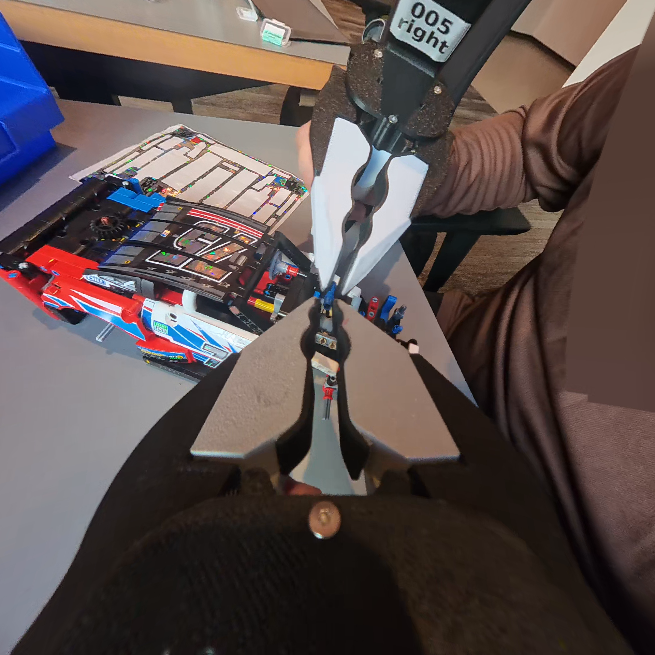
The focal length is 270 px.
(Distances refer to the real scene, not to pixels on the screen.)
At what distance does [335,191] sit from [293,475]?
0.182m

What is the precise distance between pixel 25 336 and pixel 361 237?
0.244 metres

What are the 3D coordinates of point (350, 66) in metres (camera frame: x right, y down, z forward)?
(0.014, -0.156, 0.164)

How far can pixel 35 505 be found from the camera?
0.500 ft

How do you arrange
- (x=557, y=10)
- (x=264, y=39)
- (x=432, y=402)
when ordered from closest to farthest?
(x=432, y=402), (x=264, y=39), (x=557, y=10)

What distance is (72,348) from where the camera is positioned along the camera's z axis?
0.198 m

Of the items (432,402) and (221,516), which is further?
(432,402)

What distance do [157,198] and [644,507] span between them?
40.9cm

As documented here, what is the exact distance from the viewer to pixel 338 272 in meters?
0.294

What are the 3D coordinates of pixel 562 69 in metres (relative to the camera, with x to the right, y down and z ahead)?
(2.707, -2.975, 3.172)

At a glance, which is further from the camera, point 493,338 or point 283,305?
point 493,338

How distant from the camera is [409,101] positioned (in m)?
0.171

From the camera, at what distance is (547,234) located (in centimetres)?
167.3

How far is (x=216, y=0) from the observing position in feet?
1.289

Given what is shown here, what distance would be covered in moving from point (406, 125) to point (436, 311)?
0.269 meters

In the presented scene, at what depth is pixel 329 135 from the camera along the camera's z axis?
160mm

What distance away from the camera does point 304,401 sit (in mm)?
77

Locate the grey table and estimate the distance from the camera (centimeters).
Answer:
[88, 443], 17.1 centimeters
